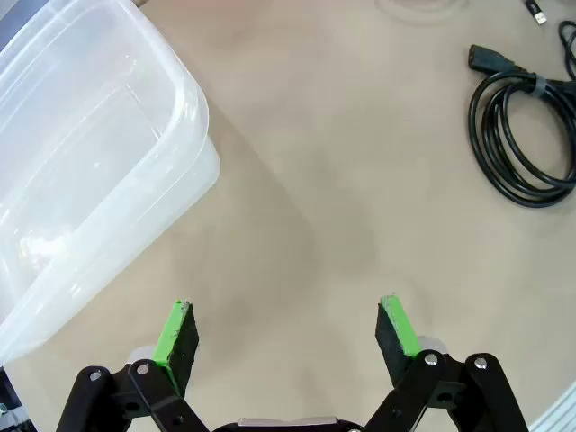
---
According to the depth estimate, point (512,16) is 242 millimetres from the camera.
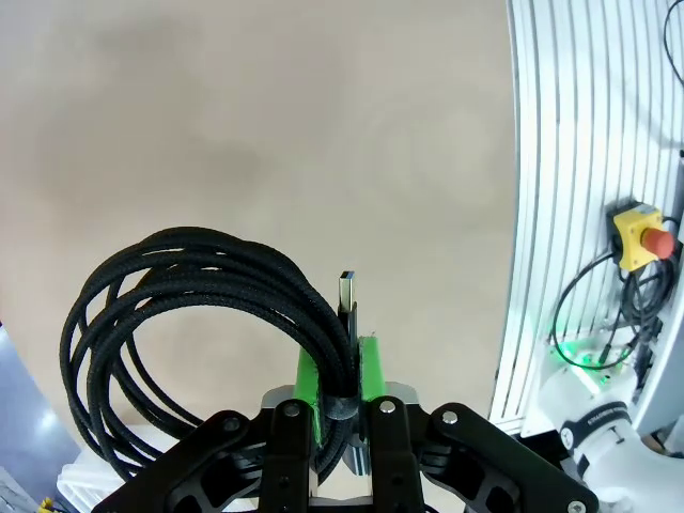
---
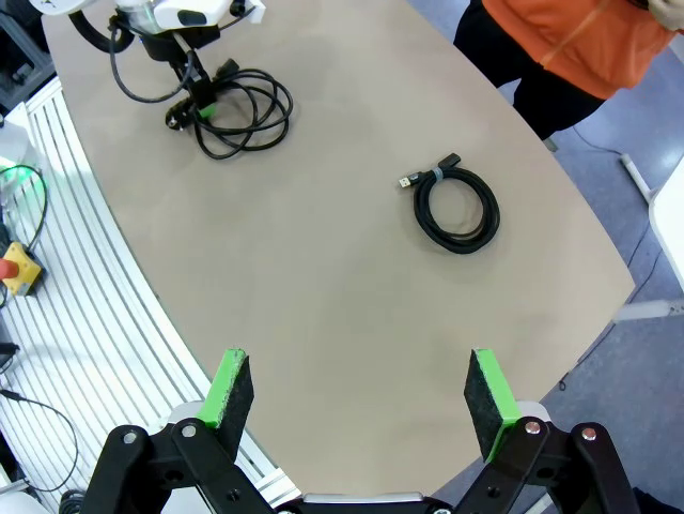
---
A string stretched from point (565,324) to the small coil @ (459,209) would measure 231 millimetres.
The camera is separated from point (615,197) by 1519 millimetres.
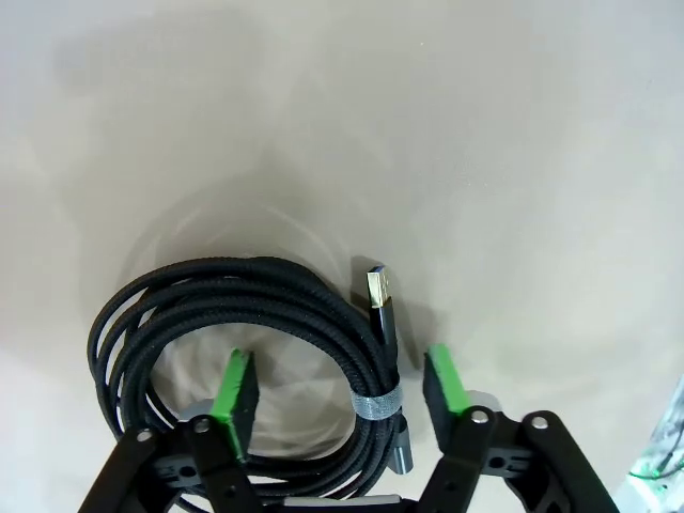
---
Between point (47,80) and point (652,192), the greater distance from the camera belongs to point (652,192).
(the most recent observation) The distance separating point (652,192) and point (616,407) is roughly 127 millimetres.
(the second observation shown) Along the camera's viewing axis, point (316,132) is 284 millimetres out.
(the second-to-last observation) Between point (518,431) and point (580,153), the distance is 1895 millimetres.
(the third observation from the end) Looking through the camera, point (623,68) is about 379 millimetres away.
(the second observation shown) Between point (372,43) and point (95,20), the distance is 231 millimetres.
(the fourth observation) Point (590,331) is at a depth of 153 millimetres.
